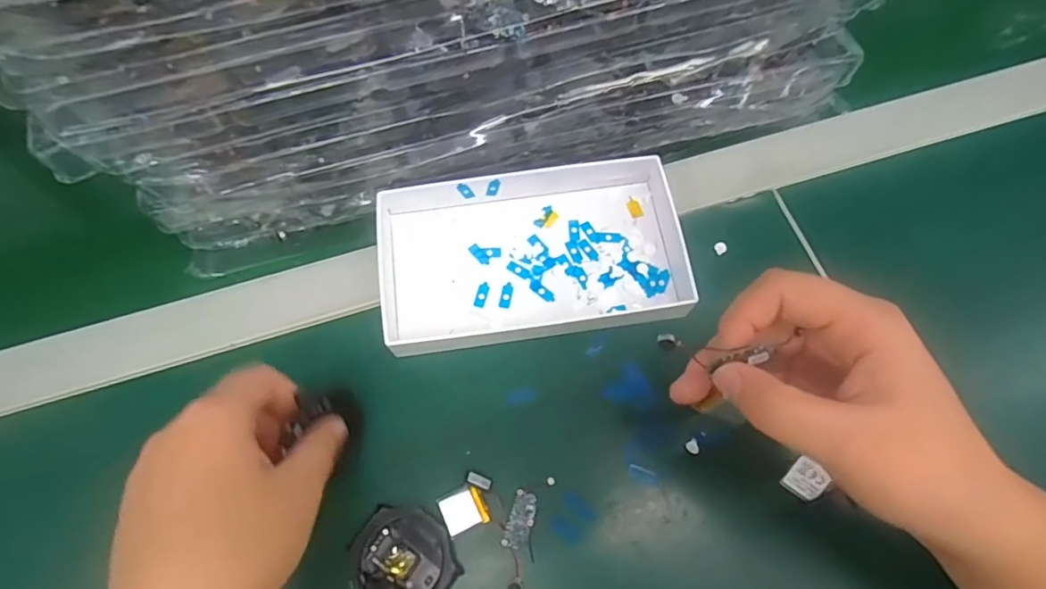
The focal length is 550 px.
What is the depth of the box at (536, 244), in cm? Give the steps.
Endpoints: (379, 275), (683, 234)
True size ≈ 18.3 cm
Size in the image = √((683 − 379)² + (275 − 234)²) = 307 px
Depth = focal length × true size / size in the image = 550 × 18.3 / 307 = 32.8 cm
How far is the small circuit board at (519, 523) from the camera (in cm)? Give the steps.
Endpoints: (528, 491), (512, 549)
True size ≈ 3.1 cm
Size in the image = √((528 − 512)² + (549 − 491)²) = 60 px
Depth = focal length × true size / size in the image = 550 × 3.1 / 60 = 28.4 cm
